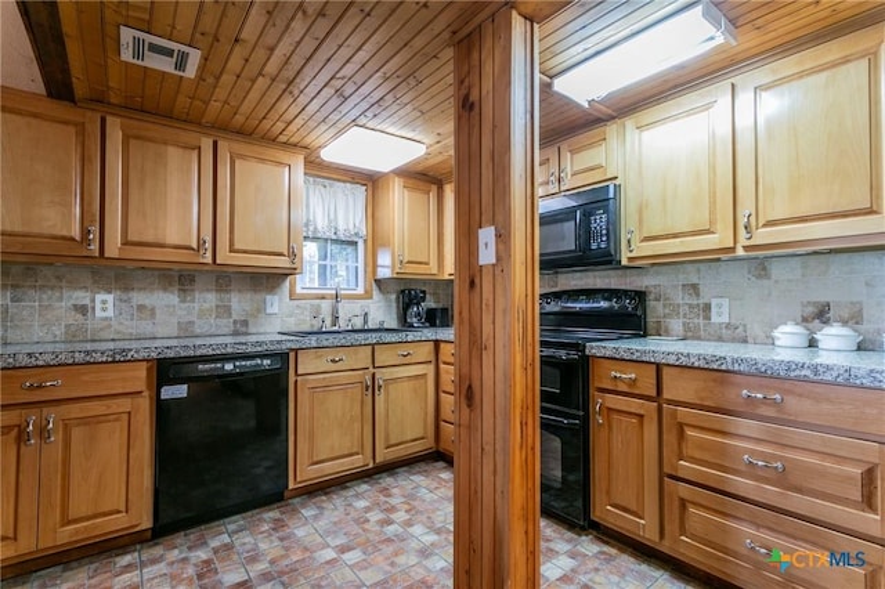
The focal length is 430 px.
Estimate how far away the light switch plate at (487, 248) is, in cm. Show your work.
Endpoints: (487, 226), (487, 265)
True size ≈ 13.0 cm
Apparent size = 265 - 226 = 39 px
Depth = focal length · true size / apparent size = 430 · 13.0 / 39 = 143.3 cm
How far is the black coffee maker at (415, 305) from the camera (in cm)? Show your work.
Endpoints: (413, 288), (413, 327)
True size ≈ 32.9 cm
Apparent size = 327 - 288 = 39 px
Depth = focal length · true size / apparent size = 430 · 32.9 / 39 = 362.7 cm
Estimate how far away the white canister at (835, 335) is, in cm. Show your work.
Endpoints: (814, 335), (862, 337)
True size ≈ 20.0 cm
Apparent size = √((862 - 814)² + (337 - 335)²) = 48 px
Depth = focal length · true size / apparent size = 430 · 20.0 / 48 = 179.2 cm
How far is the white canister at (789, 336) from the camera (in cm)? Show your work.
Endpoints: (771, 334), (811, 334)
True size ≈ 17.9 cm
Apparent size = 811 - 771 = 40 px
Depth = focal length · true size / apparent size = 430 · 17.9 / 40 = 192.4 cm
